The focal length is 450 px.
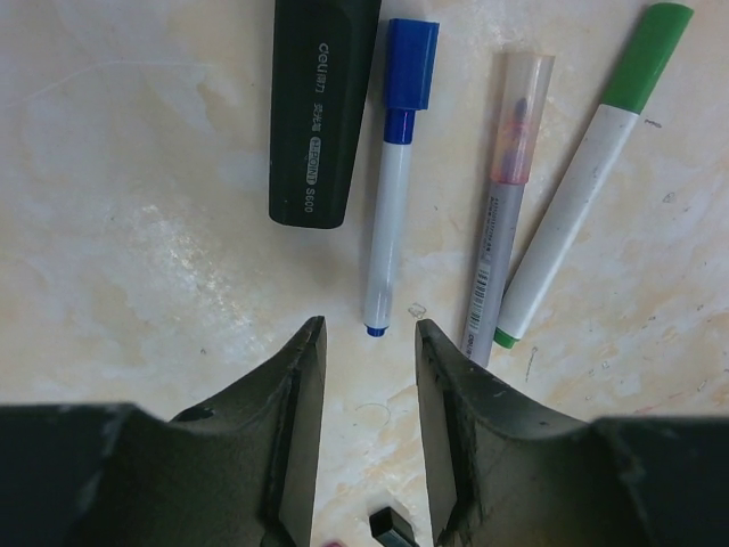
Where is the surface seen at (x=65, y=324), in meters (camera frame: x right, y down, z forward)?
(-0.108, 0.018, 0.156)

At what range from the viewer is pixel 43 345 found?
15.9cm

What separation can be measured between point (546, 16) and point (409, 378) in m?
0.14

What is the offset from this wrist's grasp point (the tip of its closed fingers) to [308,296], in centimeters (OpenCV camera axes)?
(-2.4, -1.1, 1.4)

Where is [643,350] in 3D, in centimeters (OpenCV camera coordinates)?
(12.3, 3.4, 19.8)

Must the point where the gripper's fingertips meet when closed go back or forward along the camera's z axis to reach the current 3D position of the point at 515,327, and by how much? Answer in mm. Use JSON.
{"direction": "forward", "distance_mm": 19}

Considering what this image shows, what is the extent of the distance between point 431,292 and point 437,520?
0.299ft

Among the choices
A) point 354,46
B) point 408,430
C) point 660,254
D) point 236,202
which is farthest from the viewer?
point 408,430

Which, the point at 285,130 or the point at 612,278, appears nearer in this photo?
the point at 285,130

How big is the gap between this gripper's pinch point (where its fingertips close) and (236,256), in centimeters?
5.3

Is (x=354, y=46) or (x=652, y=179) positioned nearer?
(x=354, y=46)

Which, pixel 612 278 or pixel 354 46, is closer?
pixel 354 46

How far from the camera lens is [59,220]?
140mm

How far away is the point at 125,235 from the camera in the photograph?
14.4 cm

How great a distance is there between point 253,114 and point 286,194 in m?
0.03

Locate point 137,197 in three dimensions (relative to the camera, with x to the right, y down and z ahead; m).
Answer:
(-0.074, -0.024, 0.140)

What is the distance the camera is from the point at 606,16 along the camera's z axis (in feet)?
0.44

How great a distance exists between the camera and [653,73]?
133 mm

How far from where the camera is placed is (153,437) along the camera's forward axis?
0.125 ft

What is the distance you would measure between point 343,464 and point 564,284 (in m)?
0.13

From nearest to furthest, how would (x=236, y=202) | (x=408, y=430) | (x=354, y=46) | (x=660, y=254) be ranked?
(x=354, y=46) < (x=236, y=202) < (x=660, y=254) < (x=408, y=430)

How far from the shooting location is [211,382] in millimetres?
176

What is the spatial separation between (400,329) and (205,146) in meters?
0.10

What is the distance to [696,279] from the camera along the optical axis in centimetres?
18.4

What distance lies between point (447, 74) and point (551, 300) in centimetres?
9.7

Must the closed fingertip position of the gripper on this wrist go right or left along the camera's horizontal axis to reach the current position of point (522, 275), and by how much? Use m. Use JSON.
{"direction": "right", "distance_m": 0.055}

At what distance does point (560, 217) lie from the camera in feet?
0.50
